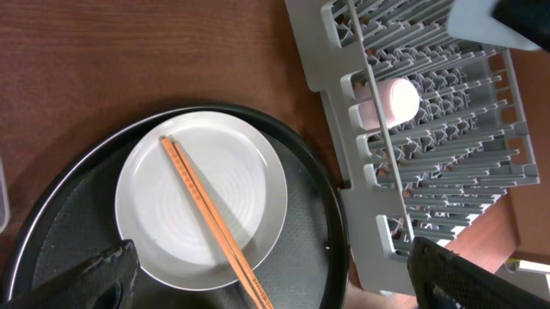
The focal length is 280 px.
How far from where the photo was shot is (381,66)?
0.43 meters

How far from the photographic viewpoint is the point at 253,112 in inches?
13.30

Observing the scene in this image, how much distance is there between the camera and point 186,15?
0.33 m

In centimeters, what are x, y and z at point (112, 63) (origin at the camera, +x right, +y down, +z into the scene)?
(-16.7, -9.4, 28.3)

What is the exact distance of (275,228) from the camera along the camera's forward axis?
340 millimetres

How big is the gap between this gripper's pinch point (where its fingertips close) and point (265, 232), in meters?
0.25

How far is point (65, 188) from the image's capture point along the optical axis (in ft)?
0.79

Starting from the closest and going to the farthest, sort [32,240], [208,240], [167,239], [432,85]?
1. [32,240]
2. [167,239]
3. [208,240]
4. [432,85]

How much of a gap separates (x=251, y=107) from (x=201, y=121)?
0.08m

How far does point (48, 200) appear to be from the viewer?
22.8 centimetres

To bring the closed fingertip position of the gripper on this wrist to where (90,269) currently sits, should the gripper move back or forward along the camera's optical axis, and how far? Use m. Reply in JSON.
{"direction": "back", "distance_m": 0.024}

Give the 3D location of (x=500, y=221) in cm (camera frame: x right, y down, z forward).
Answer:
(57.2, 17.0, 70.2)

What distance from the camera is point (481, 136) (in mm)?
578

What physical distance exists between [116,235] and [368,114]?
316 mm

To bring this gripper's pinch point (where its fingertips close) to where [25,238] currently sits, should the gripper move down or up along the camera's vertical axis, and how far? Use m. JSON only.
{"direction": "down", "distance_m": 0.032}

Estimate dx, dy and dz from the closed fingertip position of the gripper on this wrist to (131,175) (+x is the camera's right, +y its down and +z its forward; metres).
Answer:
(-0.139, -0.014, 0.176)

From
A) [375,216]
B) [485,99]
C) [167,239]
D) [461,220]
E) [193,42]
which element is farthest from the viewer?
[485,99]

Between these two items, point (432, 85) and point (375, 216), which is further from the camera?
point (432, 85)

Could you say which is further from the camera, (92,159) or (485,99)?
(485,99)

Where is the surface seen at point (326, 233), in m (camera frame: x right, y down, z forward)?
(0.072, 0.112, 0.400)

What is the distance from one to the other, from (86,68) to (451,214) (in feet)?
2.06

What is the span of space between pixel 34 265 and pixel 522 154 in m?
0.83

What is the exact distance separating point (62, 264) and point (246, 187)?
0.619ft

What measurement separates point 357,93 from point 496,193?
1.328 feet

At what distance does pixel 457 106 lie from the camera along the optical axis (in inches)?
24.15

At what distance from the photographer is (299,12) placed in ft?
1.30
